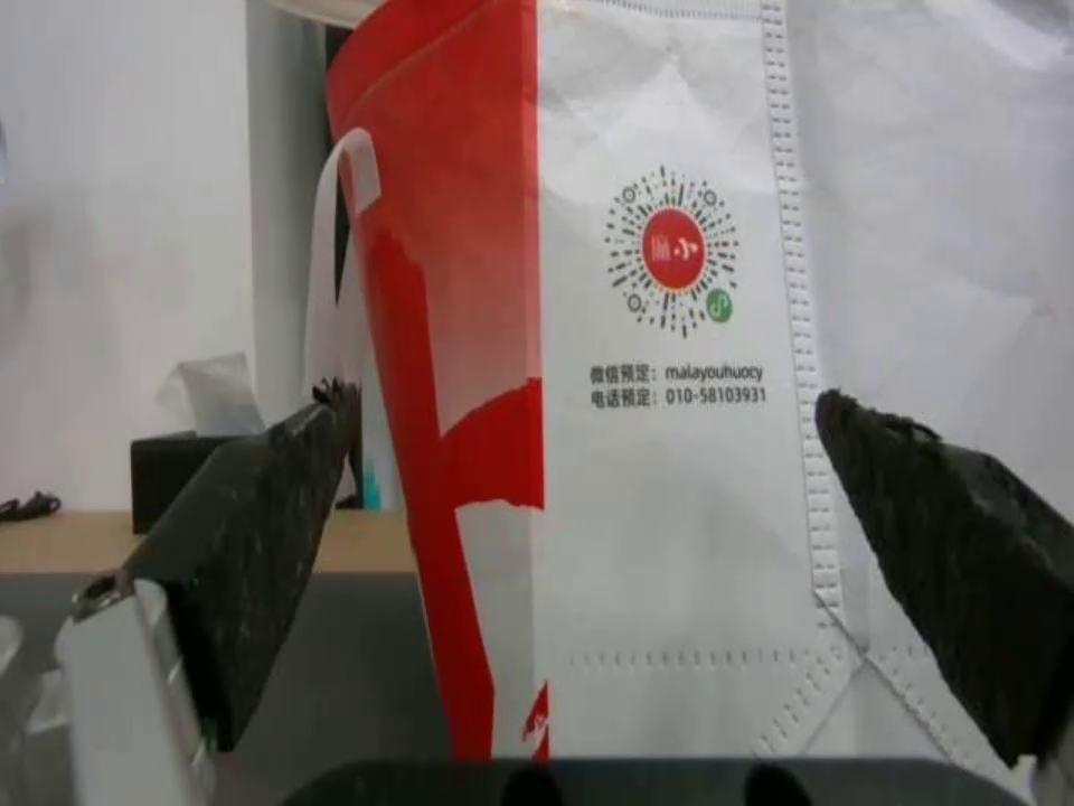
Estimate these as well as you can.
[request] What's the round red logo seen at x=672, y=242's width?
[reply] 2.2 cm
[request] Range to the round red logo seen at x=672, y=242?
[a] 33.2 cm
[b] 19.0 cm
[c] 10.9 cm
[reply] [b] 19.0 cm
